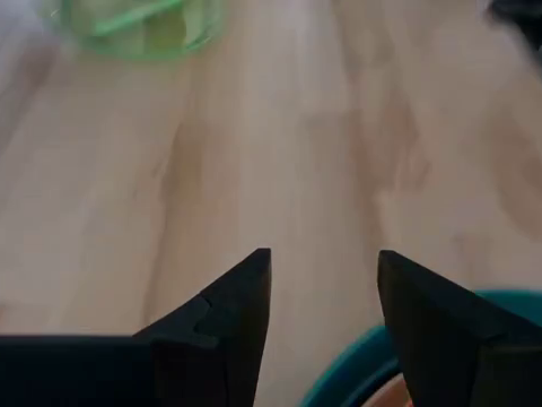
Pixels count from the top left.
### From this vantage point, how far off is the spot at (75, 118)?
Looks like 28.0 centimeters.

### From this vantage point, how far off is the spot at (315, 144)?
Looks like 27.7 centimeters.

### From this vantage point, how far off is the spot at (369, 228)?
Looks like 23.7 centimeters.

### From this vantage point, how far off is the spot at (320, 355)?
Looks like 19.1 centimeters.

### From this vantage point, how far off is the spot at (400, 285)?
Looks like 8.6 centimeters.

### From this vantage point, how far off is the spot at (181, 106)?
Looks like 29.3 centimeters.

